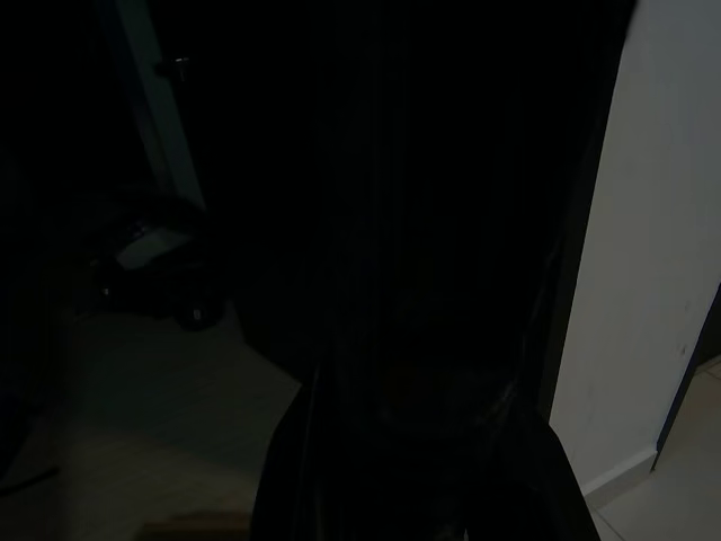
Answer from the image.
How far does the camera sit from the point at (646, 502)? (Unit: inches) 35.4 in.
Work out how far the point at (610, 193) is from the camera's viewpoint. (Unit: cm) 48.9 cm.
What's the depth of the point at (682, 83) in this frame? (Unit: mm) 456 mm.
